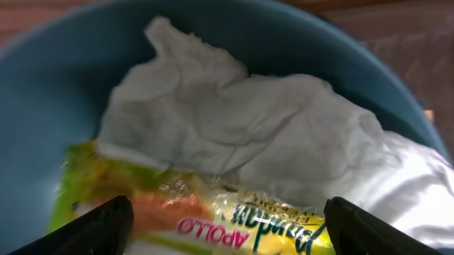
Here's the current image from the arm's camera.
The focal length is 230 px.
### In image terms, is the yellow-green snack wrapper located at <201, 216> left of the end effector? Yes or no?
Yes

